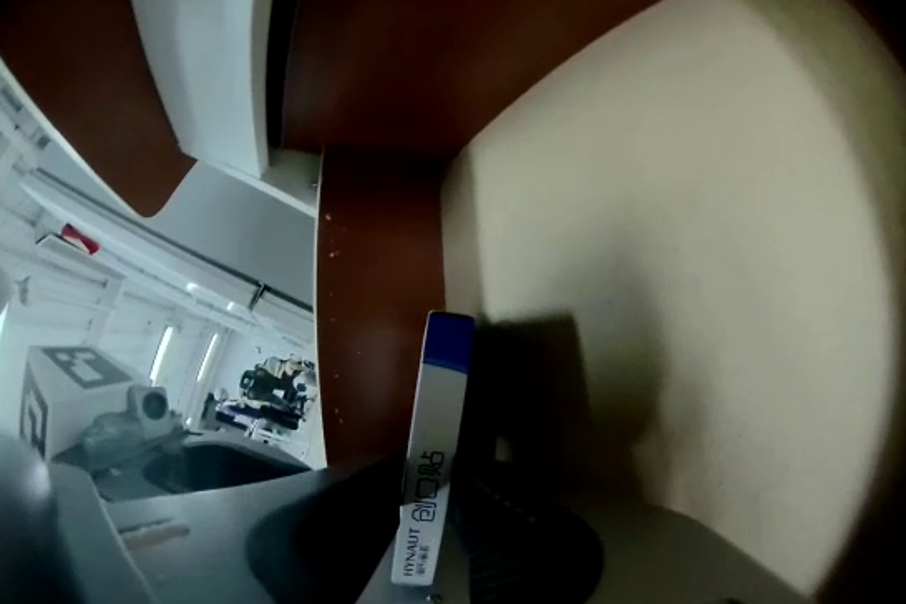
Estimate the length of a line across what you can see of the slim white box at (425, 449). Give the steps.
Physical span: about 2.0 cm
Edge pixels: (409, 447), (455, 453)
Apparent span = sqrt((455 - 409)^2 + (453 - 447)^2) = 46 px
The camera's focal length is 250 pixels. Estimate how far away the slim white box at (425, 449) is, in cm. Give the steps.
Depth = focal length * physical span / apparent span = 250 * 2.0 / 46 = 10.9 cm
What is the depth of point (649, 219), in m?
0.074
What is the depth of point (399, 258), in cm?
17.8
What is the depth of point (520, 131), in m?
0.121
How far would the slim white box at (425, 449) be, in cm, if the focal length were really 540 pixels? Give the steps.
Depth = focal length * physical span / apparent span = 540 * 2.0 / 46 = 23.5 cm
